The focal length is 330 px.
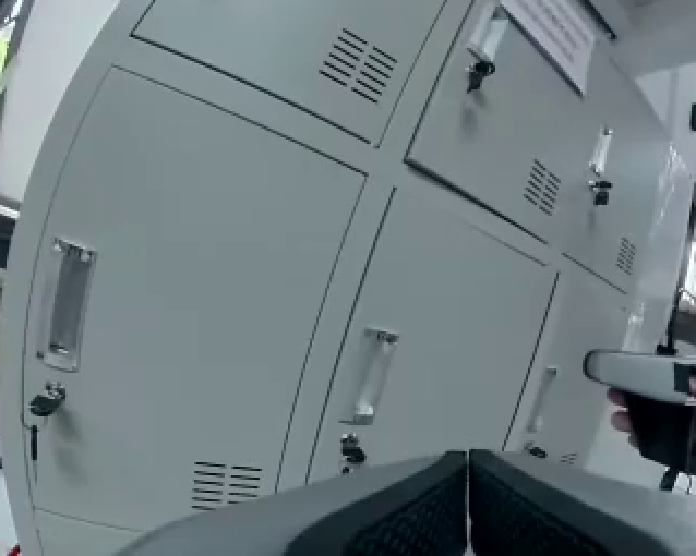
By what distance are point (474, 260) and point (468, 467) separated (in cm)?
32.4

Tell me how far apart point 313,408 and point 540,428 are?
38.1 centimetres

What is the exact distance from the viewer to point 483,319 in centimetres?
39.4

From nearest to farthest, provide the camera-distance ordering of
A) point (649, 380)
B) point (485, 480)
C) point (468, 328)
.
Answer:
1. point (485, 480)
2. point (649, 380)
3. point (468, 328)

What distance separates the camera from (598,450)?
1.700ft

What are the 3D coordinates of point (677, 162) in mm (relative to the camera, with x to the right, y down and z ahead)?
(961, -388, 638)

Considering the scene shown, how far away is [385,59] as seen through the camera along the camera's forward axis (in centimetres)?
32.7

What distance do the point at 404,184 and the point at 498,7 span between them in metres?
0.294

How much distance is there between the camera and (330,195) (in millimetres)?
328

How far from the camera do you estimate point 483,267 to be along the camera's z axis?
38.7cm

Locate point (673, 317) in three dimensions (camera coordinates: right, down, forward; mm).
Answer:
(2007, 248, 1389)

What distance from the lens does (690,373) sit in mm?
126

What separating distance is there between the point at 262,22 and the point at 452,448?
53.8 cm

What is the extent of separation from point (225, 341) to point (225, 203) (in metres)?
0.121

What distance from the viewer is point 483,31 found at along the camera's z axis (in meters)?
0.342

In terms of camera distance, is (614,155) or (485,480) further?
(614,155)

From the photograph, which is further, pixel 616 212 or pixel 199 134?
pixel 616 212

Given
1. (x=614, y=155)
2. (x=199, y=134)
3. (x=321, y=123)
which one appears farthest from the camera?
(x=614, y=155)

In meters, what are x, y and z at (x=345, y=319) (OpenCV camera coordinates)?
(-0.003, 0.042, 0.344)

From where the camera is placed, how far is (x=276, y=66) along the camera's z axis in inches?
11.83

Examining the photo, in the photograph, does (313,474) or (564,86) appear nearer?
(313,474)

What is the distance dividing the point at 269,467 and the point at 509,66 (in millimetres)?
562

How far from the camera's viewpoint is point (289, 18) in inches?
11.65
